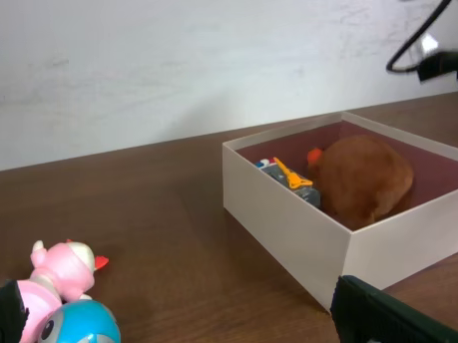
### Suppose the image is rotated 180 degrees. Which of the blue ball @ (79, 334) or the brown plush @ (361, 174) would end up nearer the top edge? Format: JSON
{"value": "the blue ball"}

### Cropping away the lower part of the picture bit by bit, which of the pink toy @ (66, 264) or the blue ball @ (79, 334) is the last to remain? Format: JSON
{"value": "the pink toy"}

### If the brown plush @ (361, 174) and the blue ball @ (79, 334) were towed in a line straight toward the camera, would the brown plush @ (361, 174) be in front? Format: JSON
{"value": "no"}

### Should a gripper that must stay clear of the blue ball @ (79, 334) avoid moving right from the brown plush @ (361, 174), as seen by the camera? Format: JSON
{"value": "no"}

### Is the x-value of the brown plush @ (361, 174) larger than that of the pink toy @ (66, 264) in the image? Format: JSON
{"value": "yes"}

### If an object sitting exactly at the photo's centre swapped places with the blue ball @ (79, 334), which way would the blue ball @ (79, 334) move, right or left? Format: JSON
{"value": "right"}

